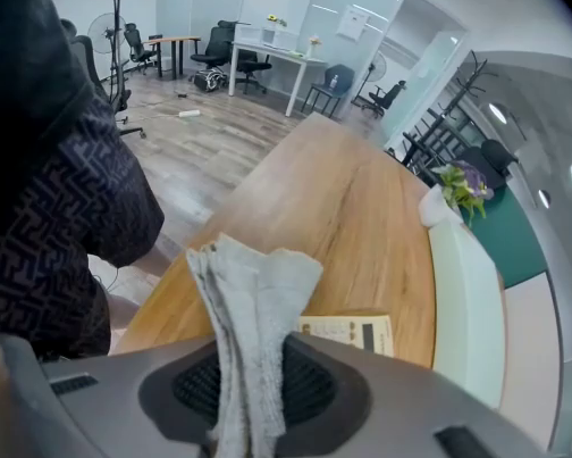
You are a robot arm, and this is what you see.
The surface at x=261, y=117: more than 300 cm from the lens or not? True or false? False.
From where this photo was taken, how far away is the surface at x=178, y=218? 93.9 cm.
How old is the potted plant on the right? The photo can't show how old the plant is.
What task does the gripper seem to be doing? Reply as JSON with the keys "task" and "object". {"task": "holding or moving a cloth over a wooden table, perhaps to wipe it or put it down", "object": "white cloth"}
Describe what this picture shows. A gripper holds a white cloth over a wooden table with a calculator on it, in an office with desks, chairs, fans and a potted plant, while a person in patterned shorts is at the left.
